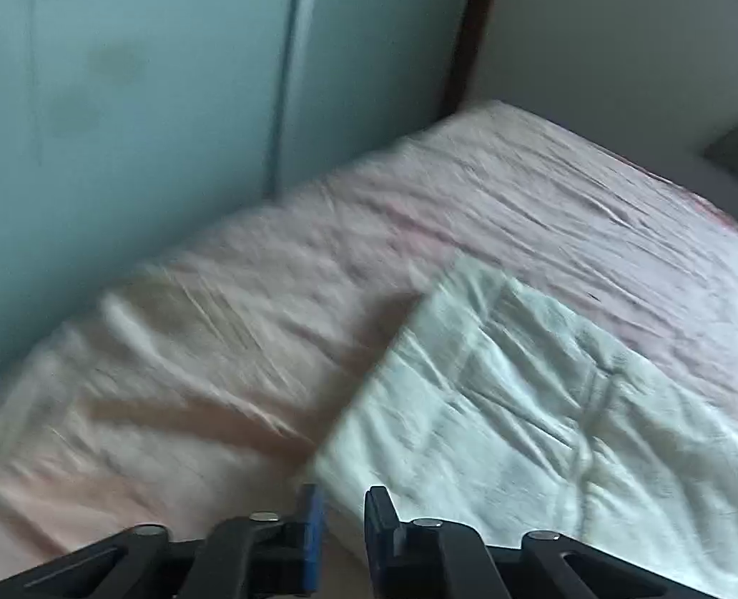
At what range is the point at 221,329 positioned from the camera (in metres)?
0.264

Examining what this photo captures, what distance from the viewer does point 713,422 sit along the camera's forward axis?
274 millimetres

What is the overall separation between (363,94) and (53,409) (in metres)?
1.071

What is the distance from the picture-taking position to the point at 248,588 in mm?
71

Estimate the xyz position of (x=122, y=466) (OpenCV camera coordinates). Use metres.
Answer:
(-0.103, 0.068, 0.198)

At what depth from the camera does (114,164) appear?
61.2 cm

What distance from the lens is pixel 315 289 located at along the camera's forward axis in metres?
0.311

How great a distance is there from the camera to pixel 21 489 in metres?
0.177

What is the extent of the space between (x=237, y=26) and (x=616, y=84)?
111.8 cm

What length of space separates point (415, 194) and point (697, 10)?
132.2 centimetres

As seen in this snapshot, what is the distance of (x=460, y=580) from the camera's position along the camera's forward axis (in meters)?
0.072

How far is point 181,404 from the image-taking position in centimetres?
22.3

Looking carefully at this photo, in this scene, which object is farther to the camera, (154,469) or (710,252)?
(710,252)

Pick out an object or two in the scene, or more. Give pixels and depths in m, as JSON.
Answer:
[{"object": "cream-white pants", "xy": [567, 407], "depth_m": 0.265}, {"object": "pink bedsheet", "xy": [138, 379], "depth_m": 0.227}]

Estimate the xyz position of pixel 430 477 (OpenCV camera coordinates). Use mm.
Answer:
(27, 75, 218)

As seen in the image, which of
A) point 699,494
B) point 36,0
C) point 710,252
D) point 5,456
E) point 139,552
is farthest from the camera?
point 710,252

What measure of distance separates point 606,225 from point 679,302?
116 millimetres

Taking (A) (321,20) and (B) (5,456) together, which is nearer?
(B) (5,456)
